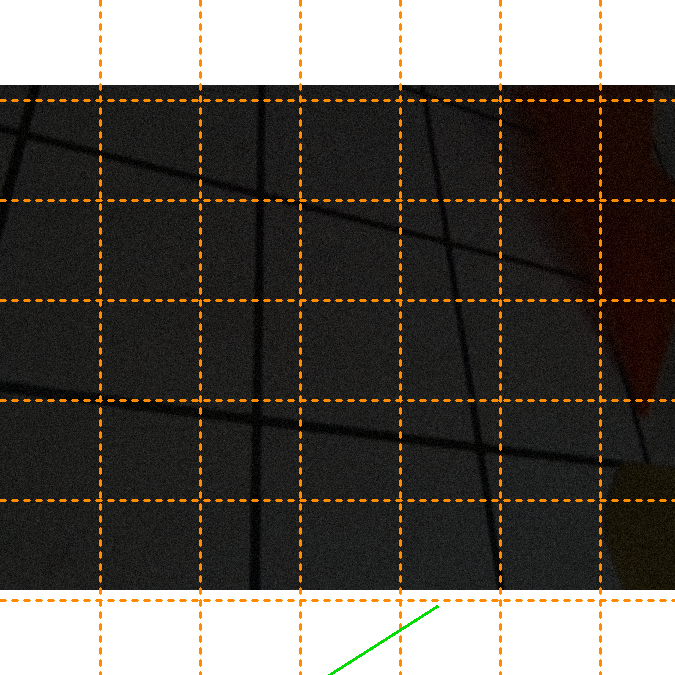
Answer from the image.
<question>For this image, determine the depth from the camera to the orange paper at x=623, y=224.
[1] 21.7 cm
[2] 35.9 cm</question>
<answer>2</answer>
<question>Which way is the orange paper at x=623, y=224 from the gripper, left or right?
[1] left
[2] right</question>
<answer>2</answer>
